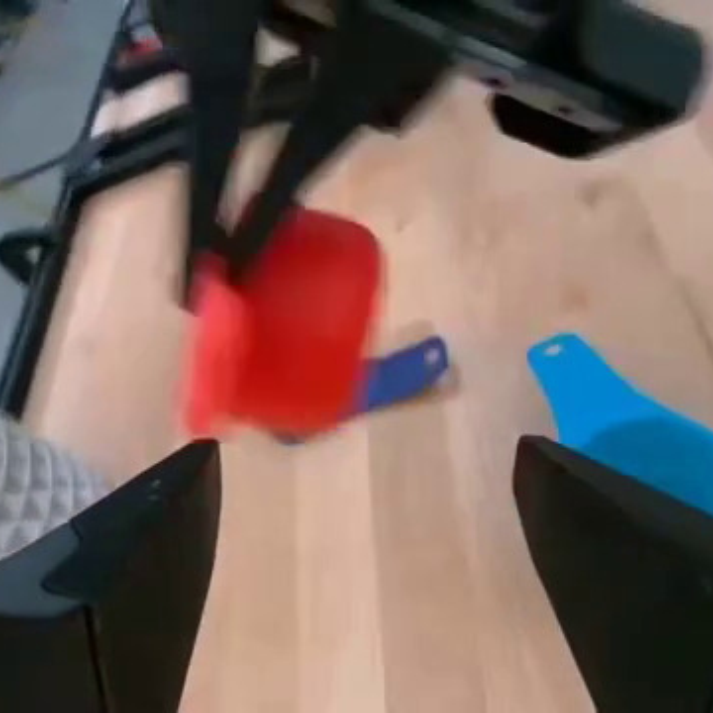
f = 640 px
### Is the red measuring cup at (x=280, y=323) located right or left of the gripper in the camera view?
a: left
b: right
a

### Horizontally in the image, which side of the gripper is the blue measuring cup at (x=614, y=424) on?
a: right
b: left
a

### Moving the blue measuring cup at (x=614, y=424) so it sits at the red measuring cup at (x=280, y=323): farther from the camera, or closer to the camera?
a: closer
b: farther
a

